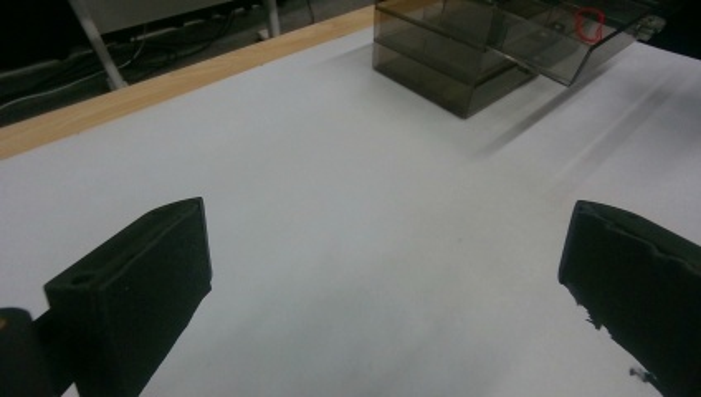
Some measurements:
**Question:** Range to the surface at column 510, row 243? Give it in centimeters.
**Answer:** 24.9 cm.

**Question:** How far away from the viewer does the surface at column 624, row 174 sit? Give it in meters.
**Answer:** 0.296 m.

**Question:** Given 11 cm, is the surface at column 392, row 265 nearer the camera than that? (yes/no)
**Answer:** No.

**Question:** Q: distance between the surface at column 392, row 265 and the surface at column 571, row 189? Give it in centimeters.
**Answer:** 16.4 cm.

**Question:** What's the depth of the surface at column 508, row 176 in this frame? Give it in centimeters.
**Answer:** 29.5 cm.

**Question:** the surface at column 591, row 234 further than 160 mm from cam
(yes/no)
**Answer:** No.

